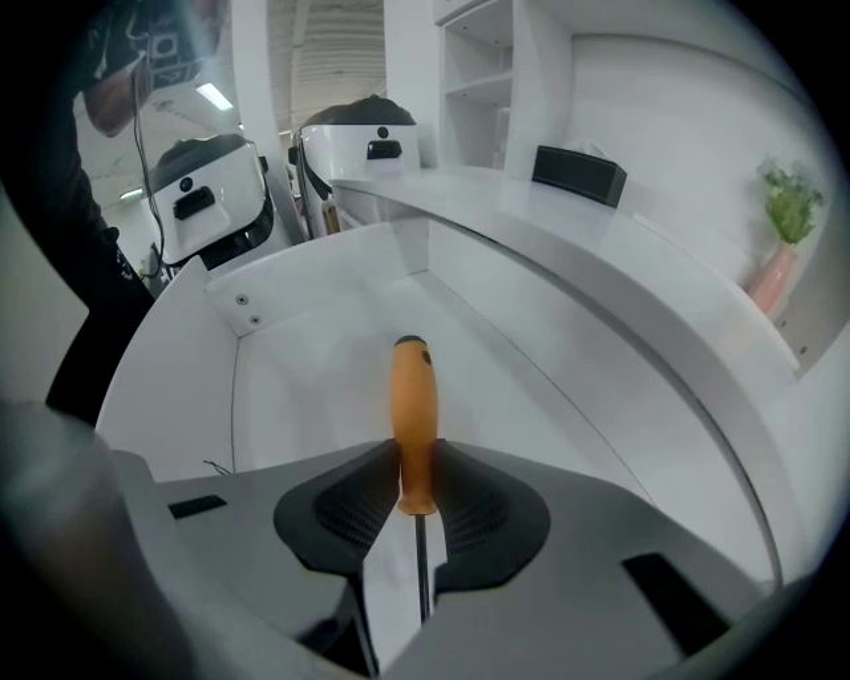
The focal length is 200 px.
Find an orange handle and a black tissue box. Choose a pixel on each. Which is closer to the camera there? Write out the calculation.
Orange handle: pixel (412, 383), depth ~ 10.9 cm
Black tissue box: pixel (582, 181), depth ~ 31.1 cm
Comparison: 10.9 < 31.1
Answer: orange handle
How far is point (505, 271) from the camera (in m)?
0.18
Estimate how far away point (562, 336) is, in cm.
14.8
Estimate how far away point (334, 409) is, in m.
0.16
